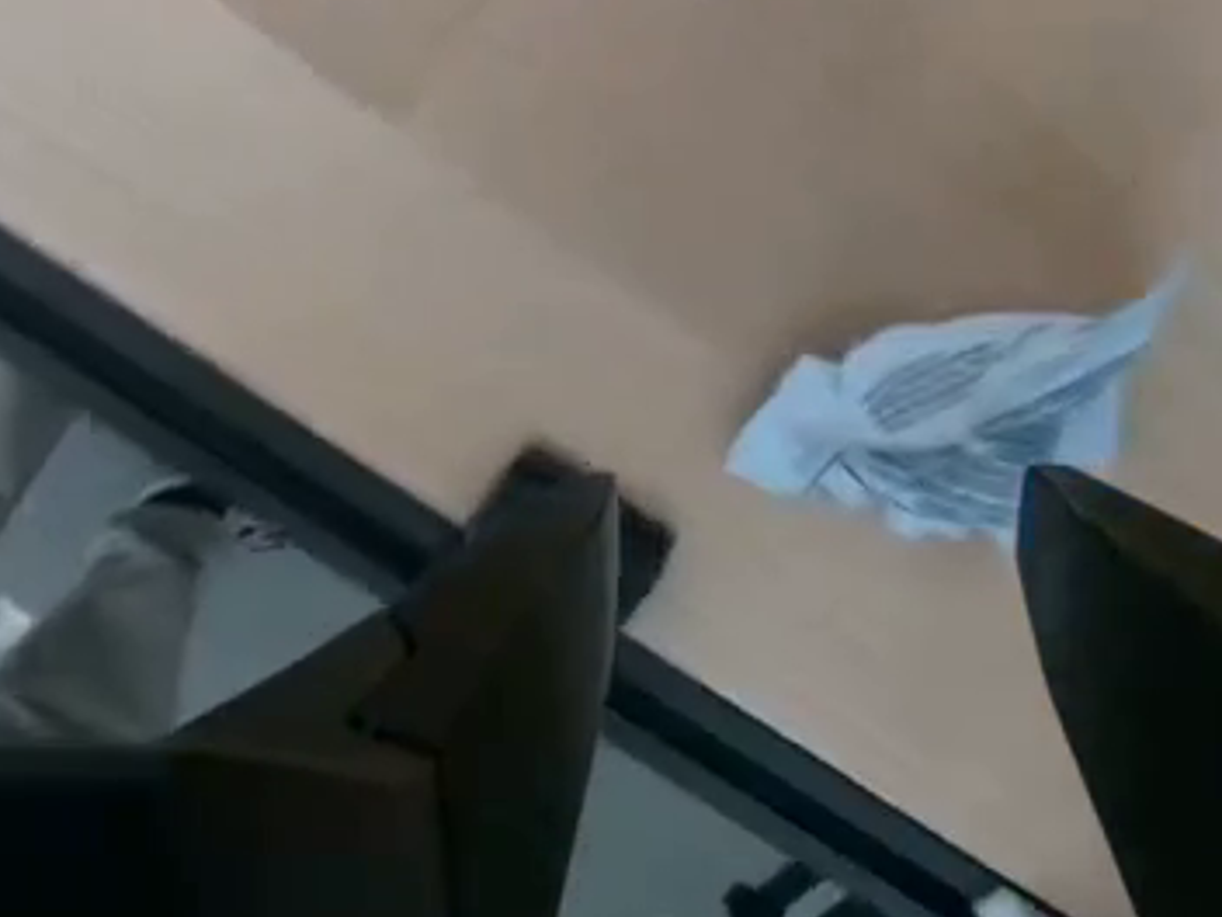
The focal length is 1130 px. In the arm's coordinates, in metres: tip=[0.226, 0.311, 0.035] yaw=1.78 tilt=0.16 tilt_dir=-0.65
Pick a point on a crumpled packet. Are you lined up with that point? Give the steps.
Crumpled packet: pixel (956, 422)
Spot straight below the gripper: (825, 383)
Offset right in the picture ≈ 0.016 m
Offset up in the picture ≈ -0.003 m
Picture right, in the arm's axes = (cos(yaw), sin(yaw)) = (cos(1.78), sin(1.78)) = (-0.208, 0.978)
Picture up, in the arm's axes = (-sin(yaw), cos(yaw)) = (-0.978, -0.208)
Move = offset right × picture right + offset up × picture up = 0.016 × (-0.208, 0.978) + (-0.003) × (-0.978, -0.208) = (0.000, 0.016) m
Target = tip + move = (0.226, 0.311) + (0.000, 0.016) = (0.226, 0.327) m
Distance to move = √(0.000² + 0.016²) = 0.016 m
Lined up (within 0.02 m)? 0.016 < 0.02, so yes
